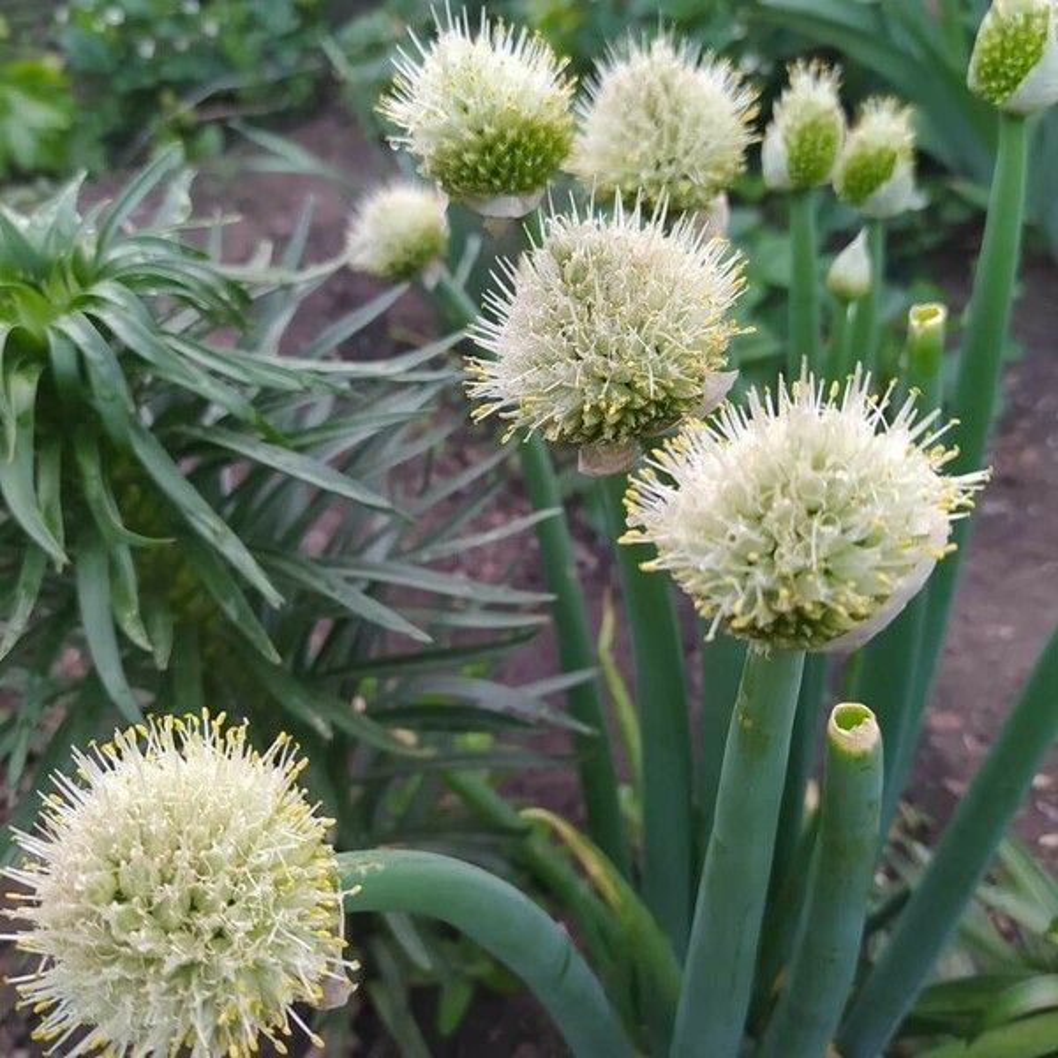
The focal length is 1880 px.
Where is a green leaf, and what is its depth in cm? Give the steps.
Position in the image: (101, 623)
Endpoints: (81, 531), (129, 722)
Apparent span = √((129 − 81)² + (722 − 531)²) = 197 px
Actual span ≈ 4.3 cm
Depth = focal length × actual span / apparent span = 1880 × 4.3 / 197 = 41.0 cm
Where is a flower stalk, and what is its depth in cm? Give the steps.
Position in the image: (656, 725)
Endpoints: (621, 475), (681, 954)
Apparent span = √((681 − 621)² + (954 − 475)²) = 483 px
Actual span ≈ 11.1 cm
Depth = focal length × actual span / apparent span = 1880 × 11.1 / 483 = 43.2 cm
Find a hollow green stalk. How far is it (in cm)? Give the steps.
Position in the image: (979, 357)
Endpoints: (926, 695), (1021, 119)
Apparent span = √((1021 − 926)² + (695 − 119)²) = 584 px
Actual span ≈ 12.5 cm
Depth = focal length × actual span / apparent span = 1880 × 12.5 / 584 = 40.2 cm
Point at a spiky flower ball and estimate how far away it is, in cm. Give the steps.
Position in the image: (803, 514)
Endpoints: (626, 538), (983, 482)
Apparent span = √((983 − 626)² + (538 − 482)²) = 361 px
Actual span ≈ 5.6 cm
Depth = focal length × actual span / apparent span = 1880 × 5.6 / 361 = 29.2 cm
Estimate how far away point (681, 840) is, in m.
0.447
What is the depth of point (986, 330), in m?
0.403
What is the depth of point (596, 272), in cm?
32.6
